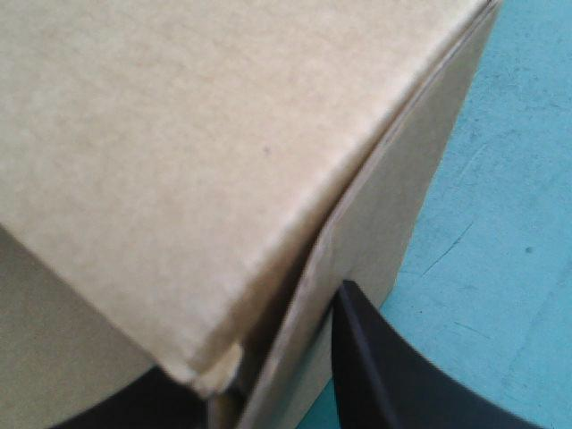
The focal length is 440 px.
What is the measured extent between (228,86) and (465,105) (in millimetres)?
239

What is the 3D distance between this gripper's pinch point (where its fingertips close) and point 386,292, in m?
0.12

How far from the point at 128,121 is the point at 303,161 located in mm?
35

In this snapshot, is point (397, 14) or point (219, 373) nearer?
point (219, 373)

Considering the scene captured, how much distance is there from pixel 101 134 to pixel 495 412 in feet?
0.26

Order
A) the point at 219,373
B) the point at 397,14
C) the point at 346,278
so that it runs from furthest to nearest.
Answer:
the point at 346,278
the point at 397,14
the point at 219,373

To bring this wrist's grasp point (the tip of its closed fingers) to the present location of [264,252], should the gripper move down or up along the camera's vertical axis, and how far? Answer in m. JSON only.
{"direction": "up", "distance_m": 0.023}

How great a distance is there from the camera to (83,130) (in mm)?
84

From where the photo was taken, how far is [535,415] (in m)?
0.21

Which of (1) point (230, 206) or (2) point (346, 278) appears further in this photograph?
(2) point (346, 278)

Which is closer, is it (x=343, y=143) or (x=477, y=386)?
(x=343, y=143)

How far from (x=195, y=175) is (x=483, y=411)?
57 mm

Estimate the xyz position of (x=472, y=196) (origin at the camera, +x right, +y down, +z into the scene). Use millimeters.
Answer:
(110, 1, 261)

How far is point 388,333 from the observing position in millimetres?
89

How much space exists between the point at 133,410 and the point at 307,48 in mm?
71

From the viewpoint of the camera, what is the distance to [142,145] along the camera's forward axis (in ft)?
0.27

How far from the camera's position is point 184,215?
0.243 feet

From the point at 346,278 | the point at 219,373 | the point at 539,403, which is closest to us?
the point at 219,373

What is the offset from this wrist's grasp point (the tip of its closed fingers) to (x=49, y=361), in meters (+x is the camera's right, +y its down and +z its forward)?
(-0.108, 0.044, 0.080)

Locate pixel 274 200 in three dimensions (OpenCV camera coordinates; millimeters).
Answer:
(-2, 1, 75)

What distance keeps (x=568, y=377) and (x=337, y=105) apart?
213 millimetres

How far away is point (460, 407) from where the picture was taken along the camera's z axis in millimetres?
65

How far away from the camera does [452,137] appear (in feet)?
0.91

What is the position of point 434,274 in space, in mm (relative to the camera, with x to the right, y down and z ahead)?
(83, 45, 245)

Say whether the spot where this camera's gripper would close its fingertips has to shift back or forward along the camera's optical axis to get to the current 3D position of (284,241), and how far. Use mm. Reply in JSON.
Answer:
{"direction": "back", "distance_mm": 50}

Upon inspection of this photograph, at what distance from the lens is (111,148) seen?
0.08m

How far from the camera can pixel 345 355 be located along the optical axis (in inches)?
3.72
